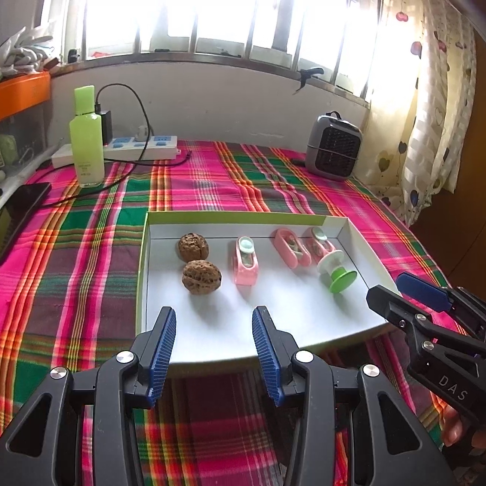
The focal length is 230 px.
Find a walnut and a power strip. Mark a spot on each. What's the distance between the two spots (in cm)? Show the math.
Walnut: at (202, 277), depth ≈ 18.1 cm
Power strip: at (162, 147), depth ≈ 37.9 cm
Offset across the image ≈ 22.7 cm
Depth offset = 37.9 - 18.1 = 19.8 cm
Distance = sqrt(offset across the image^2 + depth offset^2) = sqrt(22.7^2 + 19.8^2) = 30.1 cm
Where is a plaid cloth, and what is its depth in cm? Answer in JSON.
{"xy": [58, 304], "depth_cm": 17.0}
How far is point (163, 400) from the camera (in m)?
0.13
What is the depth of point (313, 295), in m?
0.21
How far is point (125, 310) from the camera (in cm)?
17.7
